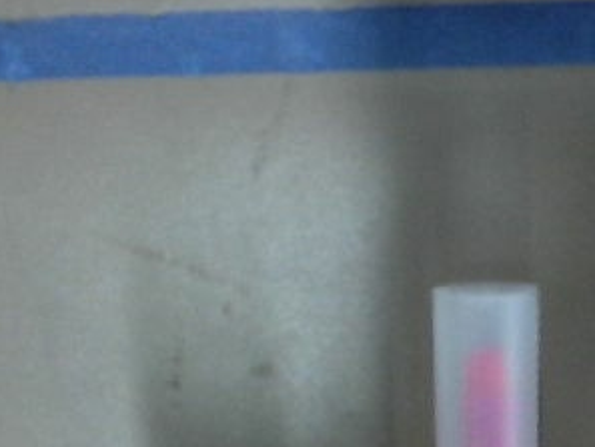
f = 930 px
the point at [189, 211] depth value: 6.3in.
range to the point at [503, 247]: 5.9in.
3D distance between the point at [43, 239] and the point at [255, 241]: 1.4in.
